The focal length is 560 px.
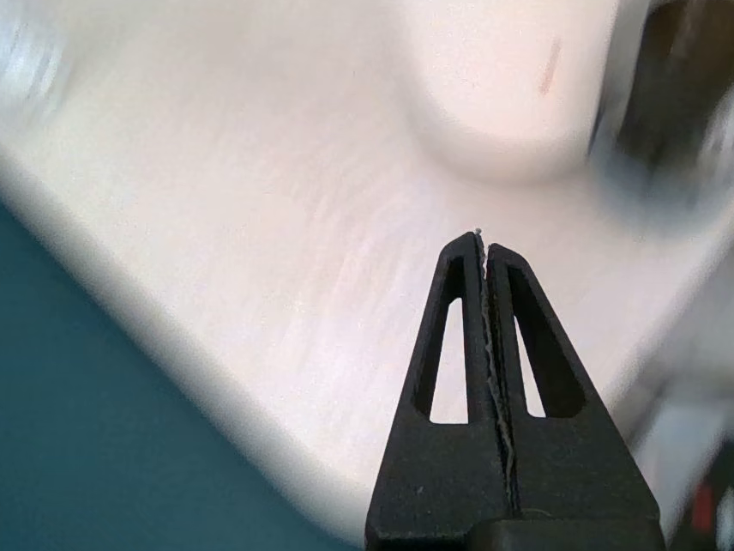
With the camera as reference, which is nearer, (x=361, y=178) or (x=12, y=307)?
(x=361, y=178)

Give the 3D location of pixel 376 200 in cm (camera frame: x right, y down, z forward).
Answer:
(1.0, -6.8, 50.7)

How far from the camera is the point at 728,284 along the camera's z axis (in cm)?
106.6

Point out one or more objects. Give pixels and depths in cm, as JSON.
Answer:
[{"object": "cup", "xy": [675, 90], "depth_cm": 31.9}]

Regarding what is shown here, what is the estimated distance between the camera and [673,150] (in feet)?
1.261

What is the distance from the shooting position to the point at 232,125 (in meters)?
0.579

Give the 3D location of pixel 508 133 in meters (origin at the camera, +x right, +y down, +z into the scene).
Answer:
(0.109, -0.109, 0.421)

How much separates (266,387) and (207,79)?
34.1cm

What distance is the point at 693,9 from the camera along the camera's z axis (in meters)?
0.316

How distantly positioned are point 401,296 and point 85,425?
58.0 centimetres

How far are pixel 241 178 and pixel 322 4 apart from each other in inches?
8.59

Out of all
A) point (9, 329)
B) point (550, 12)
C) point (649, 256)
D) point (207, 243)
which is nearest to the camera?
point (550, 12)

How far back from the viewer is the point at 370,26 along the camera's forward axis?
581 millimetres

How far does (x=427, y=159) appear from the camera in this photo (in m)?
0.509

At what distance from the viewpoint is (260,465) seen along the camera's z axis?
735 mm

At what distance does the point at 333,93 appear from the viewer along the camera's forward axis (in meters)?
0.563

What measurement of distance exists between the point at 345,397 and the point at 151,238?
250 millimetres

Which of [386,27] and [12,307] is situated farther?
[12,307]
